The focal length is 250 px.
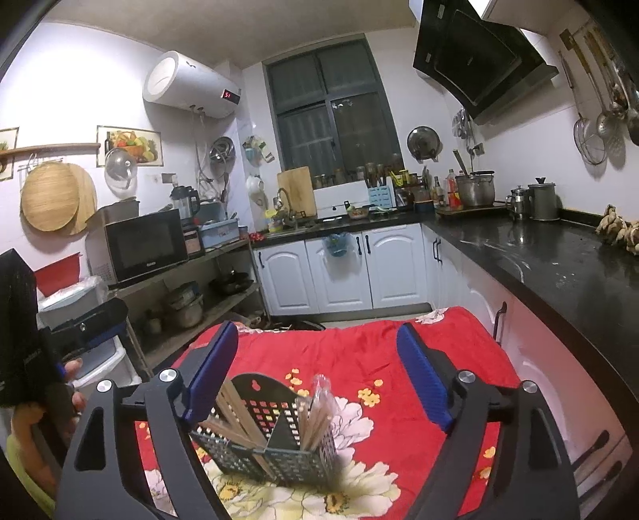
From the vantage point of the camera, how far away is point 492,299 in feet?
1.634

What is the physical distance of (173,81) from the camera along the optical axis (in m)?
1.078

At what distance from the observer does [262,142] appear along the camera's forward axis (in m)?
2.170

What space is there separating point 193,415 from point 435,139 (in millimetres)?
2270

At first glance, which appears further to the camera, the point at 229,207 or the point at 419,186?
the point at 229,207

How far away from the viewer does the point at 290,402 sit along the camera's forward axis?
0.886 feet

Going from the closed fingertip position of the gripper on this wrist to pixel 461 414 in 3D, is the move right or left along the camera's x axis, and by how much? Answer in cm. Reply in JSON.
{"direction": "right", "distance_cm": 4.4}

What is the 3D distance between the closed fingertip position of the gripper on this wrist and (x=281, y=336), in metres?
0.572

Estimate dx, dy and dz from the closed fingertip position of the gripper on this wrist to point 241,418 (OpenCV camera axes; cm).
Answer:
(-9.5, 15.6, 12.0)

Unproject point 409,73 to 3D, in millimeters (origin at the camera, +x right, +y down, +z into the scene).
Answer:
(854, -1758, 1662)

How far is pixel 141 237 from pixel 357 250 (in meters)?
1.320

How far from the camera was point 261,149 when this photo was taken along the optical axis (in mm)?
2209

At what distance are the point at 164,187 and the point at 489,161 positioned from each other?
89.62 inches

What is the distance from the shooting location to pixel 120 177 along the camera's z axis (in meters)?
1.045

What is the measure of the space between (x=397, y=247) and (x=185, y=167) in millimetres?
1741

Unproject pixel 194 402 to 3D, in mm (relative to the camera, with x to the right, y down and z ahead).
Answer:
(-43, 48, 67)

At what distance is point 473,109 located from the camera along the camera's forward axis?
3.423 feet

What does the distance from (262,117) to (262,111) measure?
71mm

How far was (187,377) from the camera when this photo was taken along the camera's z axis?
2.98 inches

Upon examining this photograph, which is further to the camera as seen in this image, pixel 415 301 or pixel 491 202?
pixel 415 301

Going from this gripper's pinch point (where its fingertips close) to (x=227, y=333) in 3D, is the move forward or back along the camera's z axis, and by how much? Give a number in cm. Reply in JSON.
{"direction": "back", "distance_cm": 2.2}

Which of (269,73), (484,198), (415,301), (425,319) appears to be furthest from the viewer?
(269,73)

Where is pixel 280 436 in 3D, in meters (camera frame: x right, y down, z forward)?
(-0.046, 0.215, 0.246)

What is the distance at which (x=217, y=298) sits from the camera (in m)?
1.637

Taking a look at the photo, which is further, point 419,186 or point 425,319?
point 419,186

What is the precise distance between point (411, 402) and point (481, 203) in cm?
112.0

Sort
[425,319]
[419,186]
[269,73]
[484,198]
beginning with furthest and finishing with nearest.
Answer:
[269,73] → [419,186] → [484,198] → [425,319]
